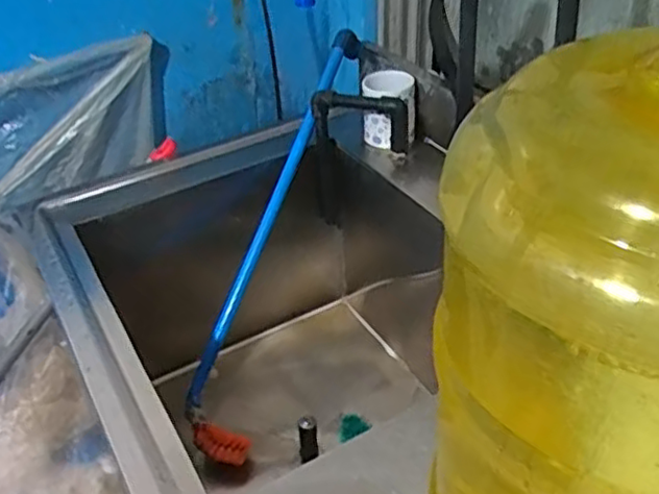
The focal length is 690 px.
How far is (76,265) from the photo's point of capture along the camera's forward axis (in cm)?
87.7

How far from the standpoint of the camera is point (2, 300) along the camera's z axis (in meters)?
1.183

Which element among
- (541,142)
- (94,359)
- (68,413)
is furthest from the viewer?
(68,413)

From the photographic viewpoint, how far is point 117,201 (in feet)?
3.386

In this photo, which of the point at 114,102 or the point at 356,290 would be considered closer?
the point at 114,102

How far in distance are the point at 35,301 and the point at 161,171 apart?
1.124 feet

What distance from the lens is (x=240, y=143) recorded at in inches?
44.65

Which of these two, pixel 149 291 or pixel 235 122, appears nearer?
pixel 149 291

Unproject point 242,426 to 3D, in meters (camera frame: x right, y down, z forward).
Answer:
(-0.148, 0.307, 1.177)

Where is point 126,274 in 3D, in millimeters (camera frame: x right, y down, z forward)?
(-314, 43, 1070)

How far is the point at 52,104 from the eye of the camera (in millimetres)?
1173

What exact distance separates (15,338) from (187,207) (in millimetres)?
398

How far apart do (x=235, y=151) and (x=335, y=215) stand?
20.5cm

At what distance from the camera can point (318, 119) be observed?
42.50 inches

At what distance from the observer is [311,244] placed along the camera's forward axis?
121.2 centimetres

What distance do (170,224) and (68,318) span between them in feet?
0.984

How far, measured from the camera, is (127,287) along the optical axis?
1.081 meters

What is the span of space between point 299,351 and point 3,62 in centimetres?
70.1

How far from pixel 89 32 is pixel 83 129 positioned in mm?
173

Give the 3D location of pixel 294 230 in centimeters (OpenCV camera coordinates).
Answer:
(-5.9, -2.8, 117.6)

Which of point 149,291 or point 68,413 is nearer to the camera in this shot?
point 149,291

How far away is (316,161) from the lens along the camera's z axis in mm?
1117

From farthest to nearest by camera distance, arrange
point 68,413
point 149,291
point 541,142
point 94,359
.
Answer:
point 68,413, point 149,291, point 94,359, point 541,142
